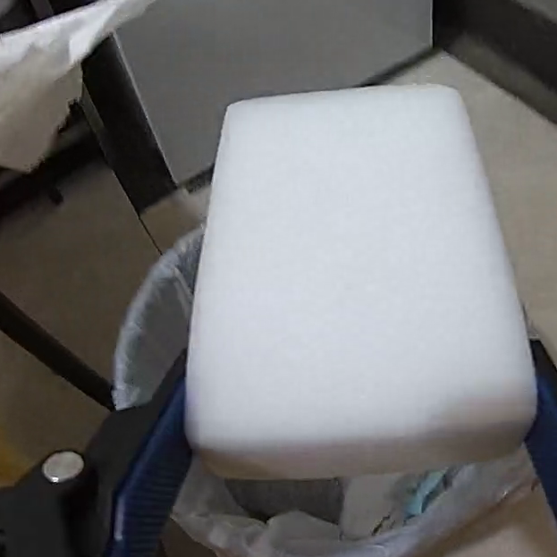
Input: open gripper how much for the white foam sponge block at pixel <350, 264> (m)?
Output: Probably around 0.068 metres.
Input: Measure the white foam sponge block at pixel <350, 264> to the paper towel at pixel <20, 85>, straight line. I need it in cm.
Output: Just about 9.6 centimetres.
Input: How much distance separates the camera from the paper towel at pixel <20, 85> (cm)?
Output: About 11.9 centimetres.
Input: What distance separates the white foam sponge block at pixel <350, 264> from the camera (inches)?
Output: It's 4.5 inches away.
